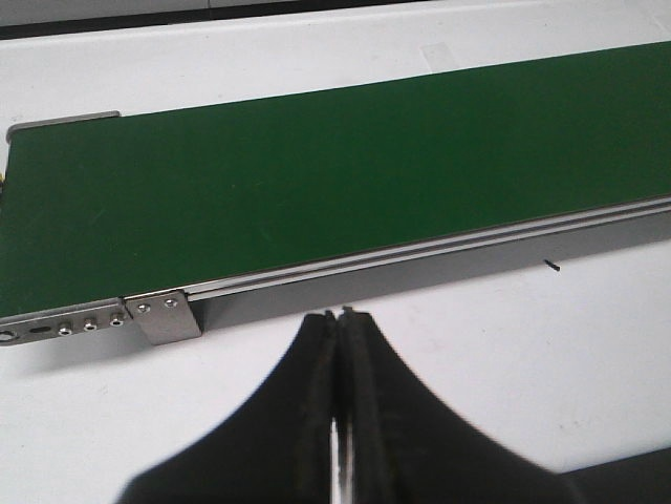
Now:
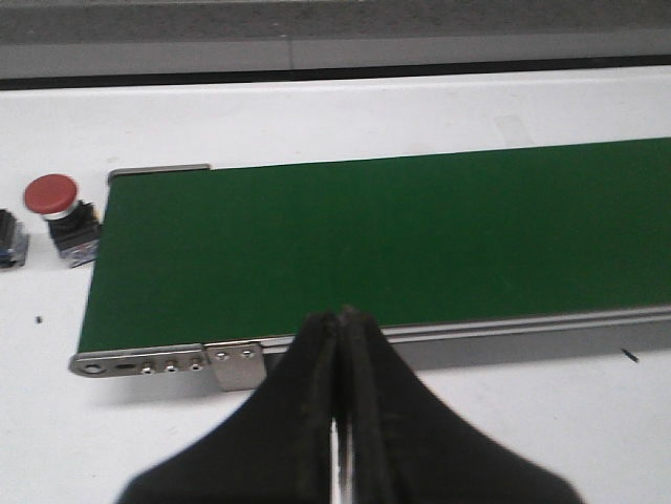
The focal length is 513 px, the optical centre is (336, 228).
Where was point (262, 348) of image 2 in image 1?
[187, 295]
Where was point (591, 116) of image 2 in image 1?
[517, 39]
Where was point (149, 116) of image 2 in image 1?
[55, 67]
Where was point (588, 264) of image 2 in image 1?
[510, 183]
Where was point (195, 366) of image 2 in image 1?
[115, 322]
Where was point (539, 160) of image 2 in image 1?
[461, 84]
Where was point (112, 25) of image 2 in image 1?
out of view
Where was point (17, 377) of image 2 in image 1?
out of view
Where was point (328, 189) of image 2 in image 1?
[248, 129]
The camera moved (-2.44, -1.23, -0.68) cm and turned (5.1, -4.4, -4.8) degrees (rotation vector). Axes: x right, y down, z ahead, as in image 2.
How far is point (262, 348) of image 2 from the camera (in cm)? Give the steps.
Match in image 1: (187, 295)
Lens distortion: small
With the camera's turn undone = (187, 295) rotated by (-5.1, 4.4, 4.8) degrees = (220, 329)
Parallax in x = 220 - 262 = -42 px
Pixels from centre = 220 - 336 = -116 px
Depth = (focal length * move right - pixels from centre * move ahead) / parallax = (513 * (-2.44) - (-116) * (-0.68)) / (-42) = (-1251.72 - 78.88) / (-42) = -1330.6 / (-42) = 31.7 cm
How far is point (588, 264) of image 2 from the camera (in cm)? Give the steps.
Match in image 1: (510, 183)
Lens distortion: small
With the camera's turn undone = (510, 183) rotated by (-5.1, 4.4, 4.8) degrees = (556, 245)
Parallax in x = 556 - 588 = -32 px
Pixels from centre = 556 - 336 = 220 px
Depth = (focal length * move right - pixels from centre * move ahead) / parallax = (513 * (-2.44) - 220 * (-0.68)) / (-32) = (-1251.72 - (-149.6)) / (-32) = -1102.12 / (-32) = 34.4 cm
